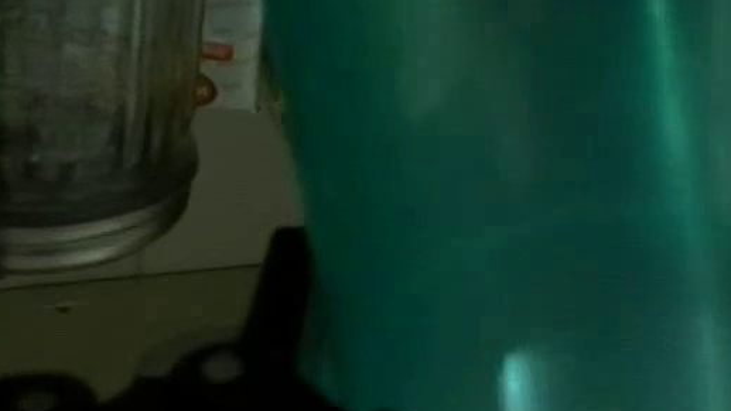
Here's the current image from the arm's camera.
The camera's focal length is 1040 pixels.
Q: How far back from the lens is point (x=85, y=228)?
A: About 21.2 cm.
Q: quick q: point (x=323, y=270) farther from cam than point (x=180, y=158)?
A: No
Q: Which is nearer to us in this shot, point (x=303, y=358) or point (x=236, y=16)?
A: That's point (x=303, y=358).
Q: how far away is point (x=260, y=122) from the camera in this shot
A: 46.5 cm or so.
